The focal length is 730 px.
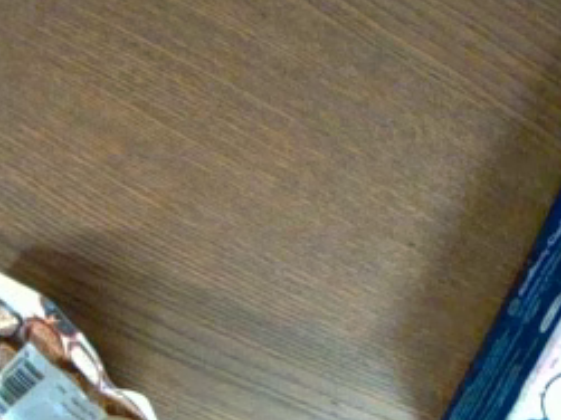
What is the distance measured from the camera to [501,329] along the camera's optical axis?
1.107ft

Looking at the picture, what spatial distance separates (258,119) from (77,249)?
95mm

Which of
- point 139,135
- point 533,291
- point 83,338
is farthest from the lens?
point 533,291

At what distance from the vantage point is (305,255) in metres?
0.327

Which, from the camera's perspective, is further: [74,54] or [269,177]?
[269,177]

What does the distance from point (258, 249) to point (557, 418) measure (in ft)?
0.461

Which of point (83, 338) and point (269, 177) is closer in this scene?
point (83, 338)

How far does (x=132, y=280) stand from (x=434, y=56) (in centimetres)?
16.6

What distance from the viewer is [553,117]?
0.340 m

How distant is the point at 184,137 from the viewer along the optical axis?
0.309m

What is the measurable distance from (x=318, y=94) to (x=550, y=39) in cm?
11.2

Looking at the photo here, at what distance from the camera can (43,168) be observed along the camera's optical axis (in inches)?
11.80

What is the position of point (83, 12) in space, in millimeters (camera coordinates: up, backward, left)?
(81, -294, 81)

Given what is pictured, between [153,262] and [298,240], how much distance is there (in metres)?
0.065

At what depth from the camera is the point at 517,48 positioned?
1.089ft

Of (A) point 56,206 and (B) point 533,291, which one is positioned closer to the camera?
(A) point 56,206

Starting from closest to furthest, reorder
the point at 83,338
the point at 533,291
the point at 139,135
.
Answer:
the point at 83,338 → the point at 139,135 → the point at 533,291

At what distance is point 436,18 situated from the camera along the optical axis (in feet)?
1.059

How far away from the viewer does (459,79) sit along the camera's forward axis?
1.078ft

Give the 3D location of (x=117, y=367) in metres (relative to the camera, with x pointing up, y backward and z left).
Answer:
(-0.069, -0.318, 0.072)

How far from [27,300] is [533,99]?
0.787ft

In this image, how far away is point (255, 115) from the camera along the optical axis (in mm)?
314

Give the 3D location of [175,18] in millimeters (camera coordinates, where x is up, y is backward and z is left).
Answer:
(80, -301, 44)
